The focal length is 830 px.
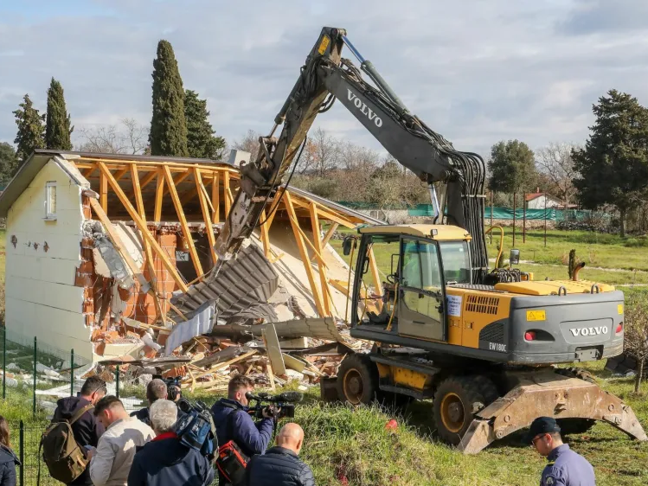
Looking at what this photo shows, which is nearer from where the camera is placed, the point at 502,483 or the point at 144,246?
the point at 502,483

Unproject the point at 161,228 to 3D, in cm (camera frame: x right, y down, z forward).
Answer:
(-399, -35, 2029)

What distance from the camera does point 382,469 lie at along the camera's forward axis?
8340mm

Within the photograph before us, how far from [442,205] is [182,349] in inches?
286

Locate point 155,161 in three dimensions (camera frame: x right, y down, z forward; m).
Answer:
(-4.02, -1.95, 19.72)

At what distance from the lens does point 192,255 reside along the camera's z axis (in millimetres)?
19387

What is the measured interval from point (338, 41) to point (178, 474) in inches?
391

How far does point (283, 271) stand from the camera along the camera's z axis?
20.6 metres

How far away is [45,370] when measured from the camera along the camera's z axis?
1617 centimetres

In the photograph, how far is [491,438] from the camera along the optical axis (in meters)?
10.2

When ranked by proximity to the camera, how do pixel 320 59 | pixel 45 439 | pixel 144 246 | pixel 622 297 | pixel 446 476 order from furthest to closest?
pixel 144 246 > pixel 320 59 > pixel 622 297 > pixel 446 476 > pixel 45 439

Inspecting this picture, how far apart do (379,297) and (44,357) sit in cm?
939

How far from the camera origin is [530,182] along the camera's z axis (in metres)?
62.2

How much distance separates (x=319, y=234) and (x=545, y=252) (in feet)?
72.0

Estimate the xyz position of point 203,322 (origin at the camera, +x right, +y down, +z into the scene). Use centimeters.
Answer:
(-244, 161, 1682)

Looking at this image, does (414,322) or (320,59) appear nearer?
(414,322)

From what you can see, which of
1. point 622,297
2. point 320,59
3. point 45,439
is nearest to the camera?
point 45,439

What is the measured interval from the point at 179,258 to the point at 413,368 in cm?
1033

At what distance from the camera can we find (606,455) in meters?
10.6

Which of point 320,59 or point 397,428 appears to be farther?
point 320,59

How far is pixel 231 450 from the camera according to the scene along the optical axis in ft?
20.4

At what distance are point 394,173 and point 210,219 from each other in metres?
40.9

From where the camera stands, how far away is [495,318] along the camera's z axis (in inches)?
403
